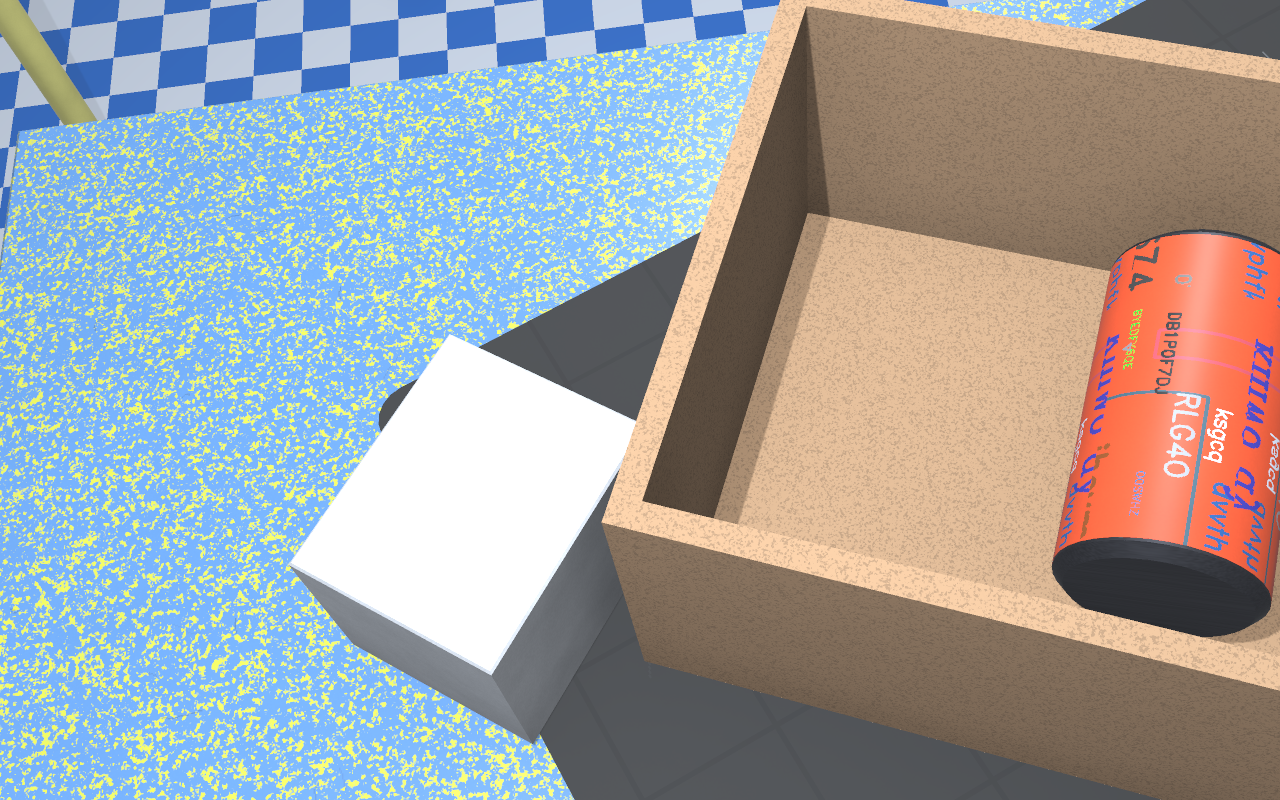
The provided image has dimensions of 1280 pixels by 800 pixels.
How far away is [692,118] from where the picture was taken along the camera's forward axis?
0.633 m

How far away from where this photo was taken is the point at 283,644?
54.1 cm

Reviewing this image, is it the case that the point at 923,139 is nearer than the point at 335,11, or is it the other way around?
the point at 923,139

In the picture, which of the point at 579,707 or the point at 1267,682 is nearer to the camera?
the point at 1267,682

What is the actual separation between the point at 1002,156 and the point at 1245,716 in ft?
0.712

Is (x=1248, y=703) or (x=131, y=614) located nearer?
(x=1248, y=703)

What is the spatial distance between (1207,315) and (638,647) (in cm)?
21.7

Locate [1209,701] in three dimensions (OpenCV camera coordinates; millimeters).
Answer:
(149, 79, 398)

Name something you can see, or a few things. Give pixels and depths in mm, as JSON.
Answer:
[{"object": "can", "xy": [1180, 439], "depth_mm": 467}]

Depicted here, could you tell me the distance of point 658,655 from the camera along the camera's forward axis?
0.512 m

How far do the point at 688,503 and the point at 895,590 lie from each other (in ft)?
0.339

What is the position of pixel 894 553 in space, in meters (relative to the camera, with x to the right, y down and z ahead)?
(0.088, 0.053, 0.528)

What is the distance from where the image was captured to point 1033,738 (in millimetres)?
469

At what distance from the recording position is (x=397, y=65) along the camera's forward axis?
157.6cm

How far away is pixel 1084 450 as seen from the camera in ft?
1.610

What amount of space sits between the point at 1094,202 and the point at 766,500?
0.157 m

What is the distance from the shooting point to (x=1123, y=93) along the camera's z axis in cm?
48.7

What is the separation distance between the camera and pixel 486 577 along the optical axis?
1.508 feet
